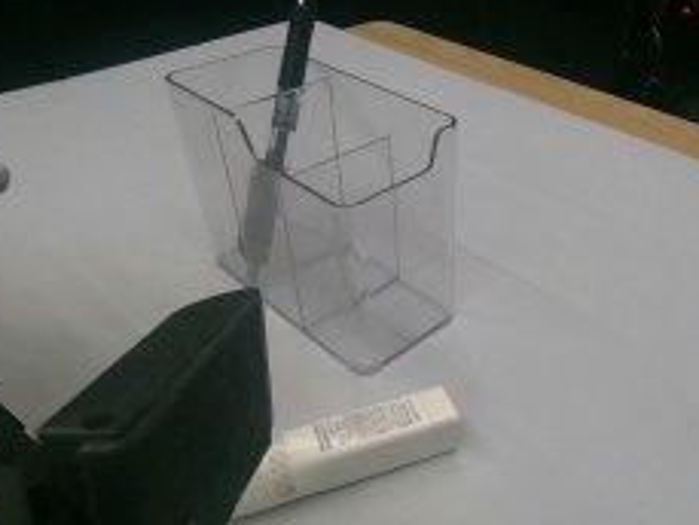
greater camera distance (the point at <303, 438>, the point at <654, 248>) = point at <654, 248>
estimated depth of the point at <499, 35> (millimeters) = 1541
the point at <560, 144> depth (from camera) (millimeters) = 453
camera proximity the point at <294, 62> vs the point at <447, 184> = point at <447, 184>
